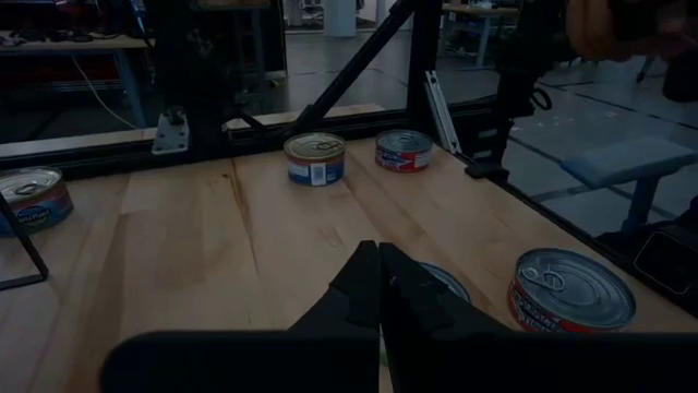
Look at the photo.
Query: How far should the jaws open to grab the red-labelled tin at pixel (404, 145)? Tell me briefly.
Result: Around 7.8 cm, I'd say.
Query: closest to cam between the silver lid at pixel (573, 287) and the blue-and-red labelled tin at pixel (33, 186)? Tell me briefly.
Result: the silver lid
